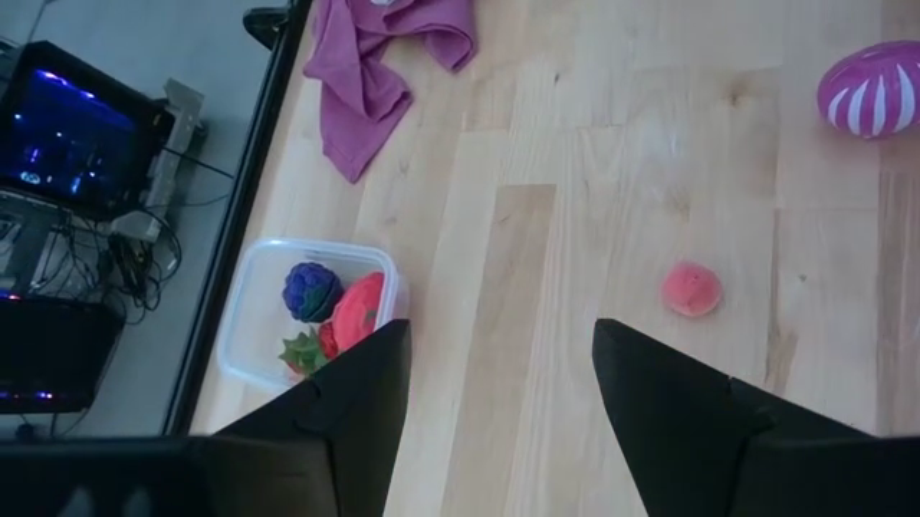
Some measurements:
**How far must I translate sideways so my jaws align with the container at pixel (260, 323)? Tell me briefly.**
About 198 millimeters to the left.

**Please tell me the depth of the striped ball as seen from the camera. Tell me briefly.**
It's about 230 millimeters away.

**Give the lateral move that would center the gripper on the striped ball. Tell me briefly.**
It's 192 millimeters to the right.

